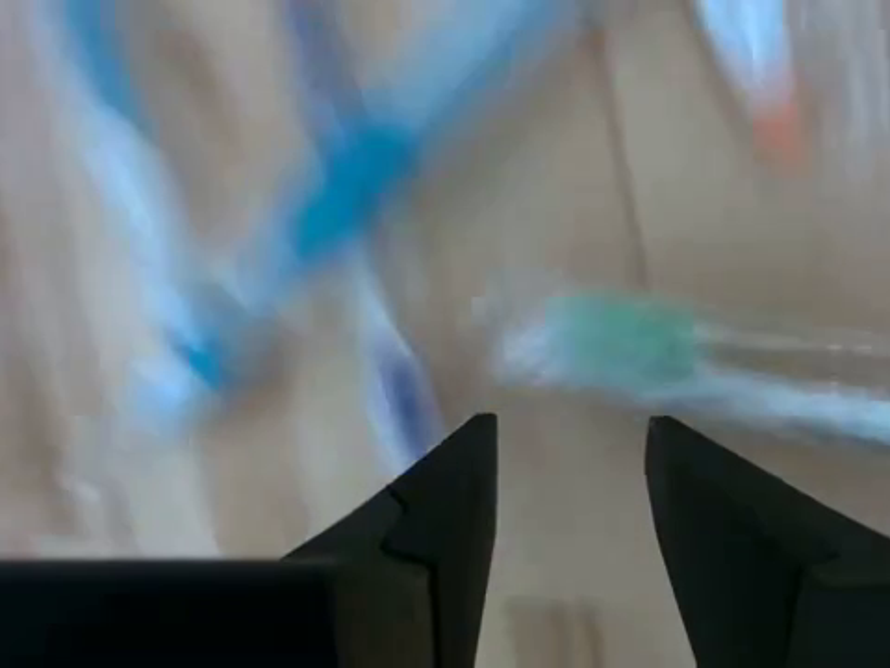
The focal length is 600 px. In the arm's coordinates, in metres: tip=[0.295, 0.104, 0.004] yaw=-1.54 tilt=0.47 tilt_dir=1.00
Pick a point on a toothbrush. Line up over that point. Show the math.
Toothbrush: pixel (620, 346)
Going straight down, the gripper lands at: (596, 419)
Error right in the picture ≈ 0.004 m
Error up in the picture ≈ 0.015 m
Picture right, in the arm's axes = (cos(yaw), sin(yaw)) = (cos(-1.54), sin(-1.54)) = (0.031, -1.000)
Picture up, in the arm's axes = (-sin(yaw), cos(yaw)) = (1.000, 0.031)
Move = error right × picture right + error up × picture up = 0.004 × (0.031, -1.000) + 0.015 × (1.000, 0.031) = (0.015, -0.004) m
Target = tip + move = (0.295, 0.104) + (0.015, -0.004) = (0.310, 0.100) m
Distance to move = √(0.015² + (-0.004)²) = 0.016 m
Lined up before the move (within 0.02 m)? 0.016 < 0.02, so yes
